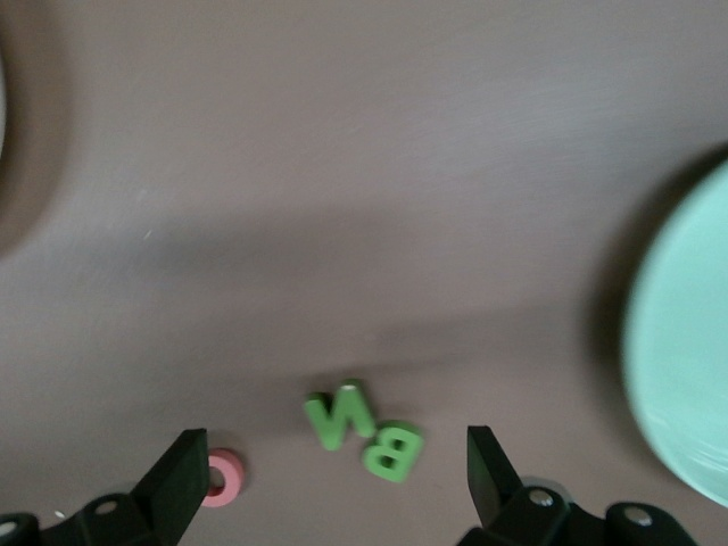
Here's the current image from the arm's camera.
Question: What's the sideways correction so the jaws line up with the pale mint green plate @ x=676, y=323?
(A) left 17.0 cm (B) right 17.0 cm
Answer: B

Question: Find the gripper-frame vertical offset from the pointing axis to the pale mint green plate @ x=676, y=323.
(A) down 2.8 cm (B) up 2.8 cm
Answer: B

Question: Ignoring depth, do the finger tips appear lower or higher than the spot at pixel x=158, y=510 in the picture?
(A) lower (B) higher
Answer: B

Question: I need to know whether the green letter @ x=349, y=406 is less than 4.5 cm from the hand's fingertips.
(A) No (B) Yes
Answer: A

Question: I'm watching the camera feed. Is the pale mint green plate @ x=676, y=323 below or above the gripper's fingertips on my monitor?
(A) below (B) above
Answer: B

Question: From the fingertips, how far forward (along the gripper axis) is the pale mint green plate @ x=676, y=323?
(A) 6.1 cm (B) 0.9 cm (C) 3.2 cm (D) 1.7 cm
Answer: A

